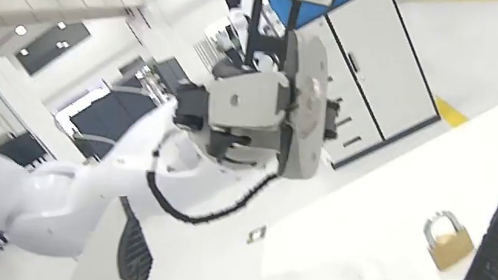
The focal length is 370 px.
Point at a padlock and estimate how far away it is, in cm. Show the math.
Location: (450, 244)
Edge pixels: (429, 248), (464, 228)
Span in the image = √((464 - 429)² + (248 - 228)²) = 40 px
True span ≈ 4.1 cm
Depth = focal length · true span / span in the image = 370 · 4.1 / 40 = 37.9 cm
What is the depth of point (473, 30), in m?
3.543
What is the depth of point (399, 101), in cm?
212.3
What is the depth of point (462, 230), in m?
0.378
